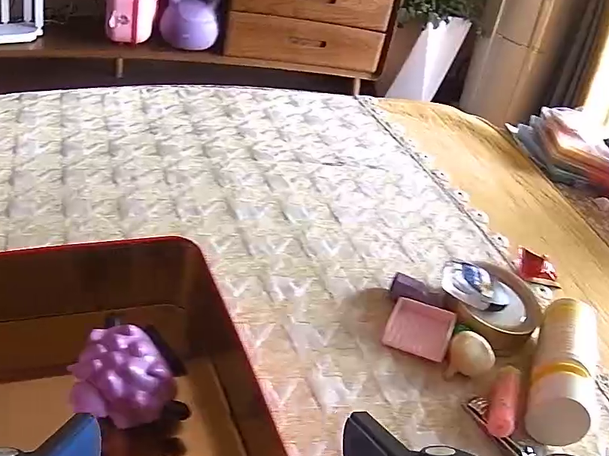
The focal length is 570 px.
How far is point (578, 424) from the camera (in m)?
0.285
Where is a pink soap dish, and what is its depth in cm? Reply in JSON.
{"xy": [418, 328], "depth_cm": 36.4}
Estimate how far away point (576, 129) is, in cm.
62.4
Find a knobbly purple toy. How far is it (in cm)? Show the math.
Position in the image: (125, 379)
Edges: (111, 327), (129, 427)
Span in the image = sqrt((129 - 111)^2 + (427 - 327)^2) = 102 px
Physical span ≈ 4.9 cm
Distance from the camera = focal length * physical span / span in the image = 570 * 4.9 / 102 = 27.4 cm
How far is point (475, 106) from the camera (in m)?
1.808
